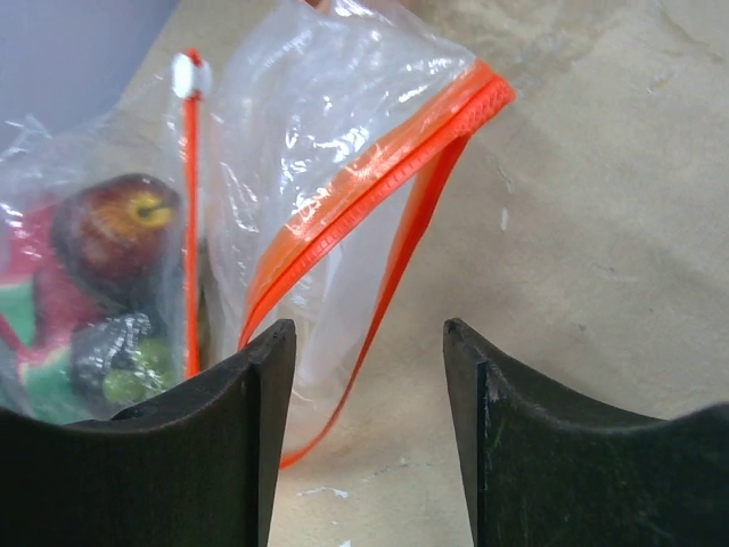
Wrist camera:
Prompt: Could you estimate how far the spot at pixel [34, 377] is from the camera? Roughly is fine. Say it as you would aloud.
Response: Ten inches

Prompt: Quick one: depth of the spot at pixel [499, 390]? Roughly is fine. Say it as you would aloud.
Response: Three inches

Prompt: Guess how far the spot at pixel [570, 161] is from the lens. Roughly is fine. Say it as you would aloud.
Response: Seven inches

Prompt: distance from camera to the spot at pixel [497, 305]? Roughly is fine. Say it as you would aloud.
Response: Seven inches

